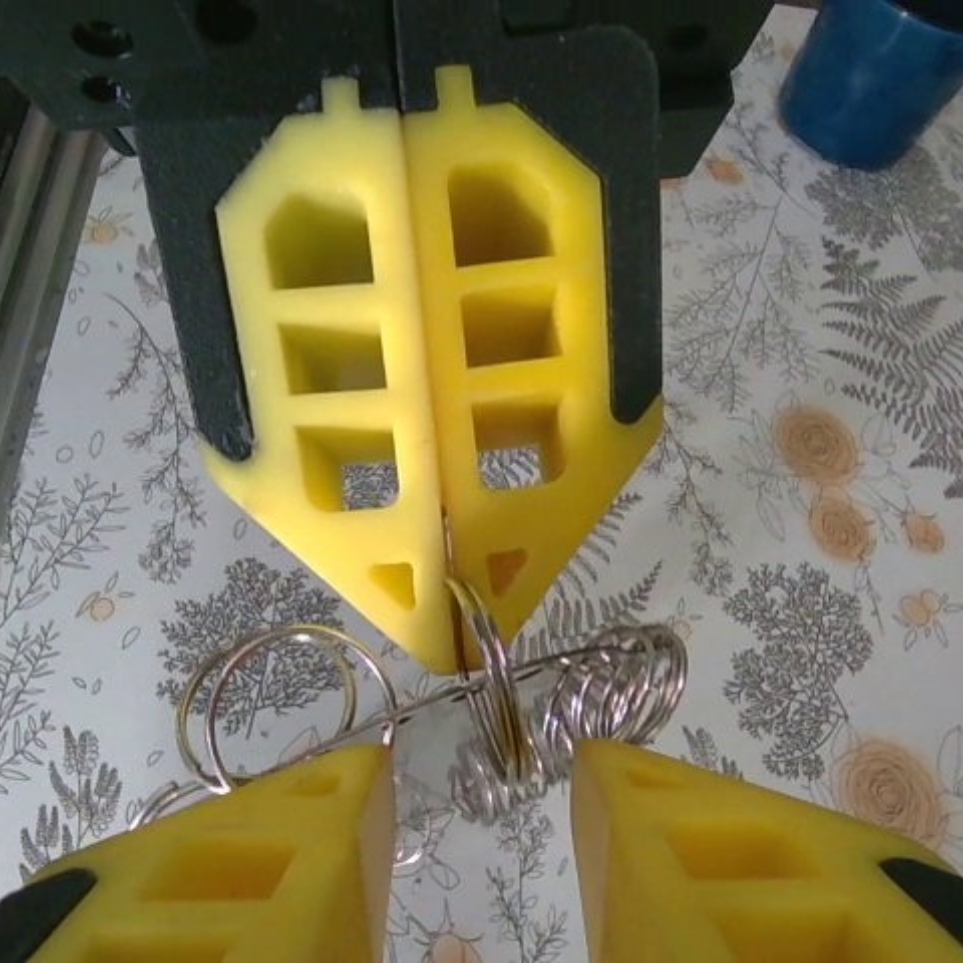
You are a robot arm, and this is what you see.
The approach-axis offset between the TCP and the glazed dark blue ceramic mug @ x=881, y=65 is 37.4 centimeters.
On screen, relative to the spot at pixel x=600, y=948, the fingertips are higher.
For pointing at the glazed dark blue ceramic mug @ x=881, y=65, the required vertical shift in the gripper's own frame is up.
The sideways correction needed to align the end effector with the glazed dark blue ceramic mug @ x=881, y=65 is 20.8 centimeters right.
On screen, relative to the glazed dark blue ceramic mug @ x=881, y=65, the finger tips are lower.
